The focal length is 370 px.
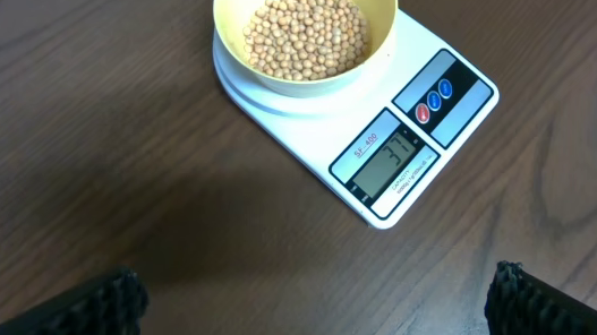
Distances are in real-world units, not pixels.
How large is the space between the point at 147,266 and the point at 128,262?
0.048ft

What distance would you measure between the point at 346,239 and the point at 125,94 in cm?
21.7

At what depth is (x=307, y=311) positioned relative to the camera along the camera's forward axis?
252 millimetres

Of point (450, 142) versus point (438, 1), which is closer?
point (450, 142)

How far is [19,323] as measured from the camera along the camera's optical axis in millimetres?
65

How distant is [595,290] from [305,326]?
20.4 cm

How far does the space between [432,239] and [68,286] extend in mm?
260

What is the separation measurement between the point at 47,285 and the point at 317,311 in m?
0.191

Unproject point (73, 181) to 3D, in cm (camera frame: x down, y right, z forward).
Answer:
(1.1, -17.3, 29.1)

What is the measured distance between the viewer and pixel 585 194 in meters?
0.266

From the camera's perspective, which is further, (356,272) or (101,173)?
(101,173)

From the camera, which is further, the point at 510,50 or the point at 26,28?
the point at 26,28

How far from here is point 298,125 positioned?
0.273 metres

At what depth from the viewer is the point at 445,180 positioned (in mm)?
275

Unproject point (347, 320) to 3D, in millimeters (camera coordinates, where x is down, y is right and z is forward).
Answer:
(104, 33, 249)

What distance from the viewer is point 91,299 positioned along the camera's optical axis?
0.252ft

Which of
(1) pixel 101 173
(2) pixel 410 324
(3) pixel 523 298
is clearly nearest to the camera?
(3) pixel 523 298

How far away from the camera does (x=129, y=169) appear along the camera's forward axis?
0.292 metres

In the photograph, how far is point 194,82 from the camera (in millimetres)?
313

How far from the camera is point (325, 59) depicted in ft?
0.855

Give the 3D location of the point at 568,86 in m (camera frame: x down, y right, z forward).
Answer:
(-0.069, 0.228, 0.295)

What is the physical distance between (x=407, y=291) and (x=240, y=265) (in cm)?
11.8

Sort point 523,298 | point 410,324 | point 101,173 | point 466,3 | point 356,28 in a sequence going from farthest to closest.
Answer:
1. point 466,3
2. point 101,173
3. point 356,28
4. point 410,324
5. point 523,298
